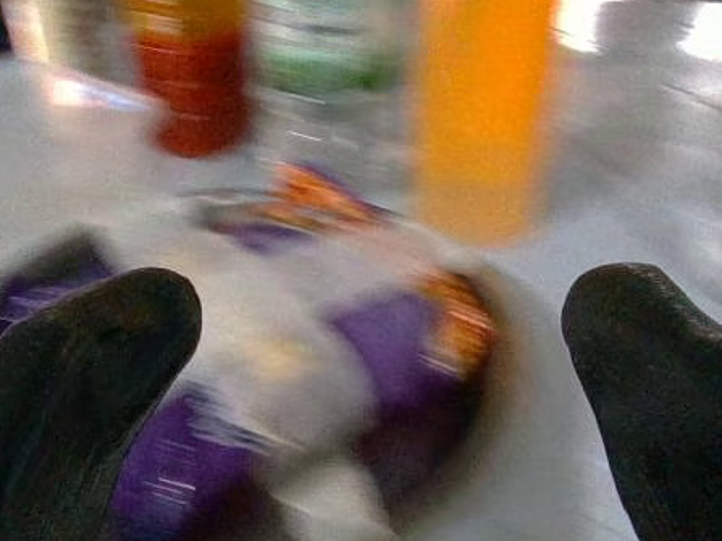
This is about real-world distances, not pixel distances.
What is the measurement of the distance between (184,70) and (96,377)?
0.910 feet

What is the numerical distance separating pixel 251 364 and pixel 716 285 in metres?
0.192

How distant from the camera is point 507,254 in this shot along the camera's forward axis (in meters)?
0.281

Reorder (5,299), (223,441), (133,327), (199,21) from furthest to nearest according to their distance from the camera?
(199,21) → (5,299) → (223,441) → (133,327)

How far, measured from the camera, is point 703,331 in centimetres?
7.8

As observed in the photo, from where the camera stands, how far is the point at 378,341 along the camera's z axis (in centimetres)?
18.0

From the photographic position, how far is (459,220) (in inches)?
11.40

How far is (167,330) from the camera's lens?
0.294 ft

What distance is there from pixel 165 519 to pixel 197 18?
0.791ft

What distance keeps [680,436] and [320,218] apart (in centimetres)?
15.9

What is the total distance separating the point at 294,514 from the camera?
0.152m

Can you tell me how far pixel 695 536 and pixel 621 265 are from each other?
0.038 m

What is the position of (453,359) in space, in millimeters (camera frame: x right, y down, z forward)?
(26, 26, 191)

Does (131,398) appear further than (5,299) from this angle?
No

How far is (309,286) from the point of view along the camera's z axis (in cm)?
18.7

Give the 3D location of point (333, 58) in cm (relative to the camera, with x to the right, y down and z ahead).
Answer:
(-1.2, -8.8, 27.2)

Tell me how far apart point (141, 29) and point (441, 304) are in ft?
0.718

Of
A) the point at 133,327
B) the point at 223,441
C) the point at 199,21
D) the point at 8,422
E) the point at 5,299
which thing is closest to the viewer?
the point at 8,422

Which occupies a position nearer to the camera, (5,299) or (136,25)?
(5,299)

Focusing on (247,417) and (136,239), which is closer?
(247,417)

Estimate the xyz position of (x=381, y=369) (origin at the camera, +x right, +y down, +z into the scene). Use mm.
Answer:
(5, 26, 176)

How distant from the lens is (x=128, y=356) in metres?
0.080

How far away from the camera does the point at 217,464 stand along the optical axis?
5.90 inches
